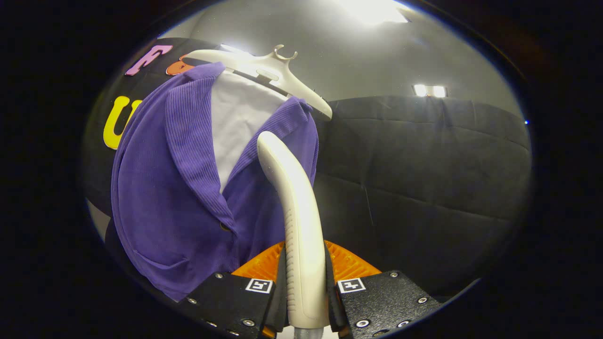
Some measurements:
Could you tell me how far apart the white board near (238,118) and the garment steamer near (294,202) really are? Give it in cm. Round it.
17cm.
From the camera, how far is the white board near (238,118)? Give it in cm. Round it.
20cm.
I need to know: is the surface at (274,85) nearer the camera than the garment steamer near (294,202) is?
No.
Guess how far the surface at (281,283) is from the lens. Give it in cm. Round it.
7cm.
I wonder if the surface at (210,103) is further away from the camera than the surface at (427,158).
No.
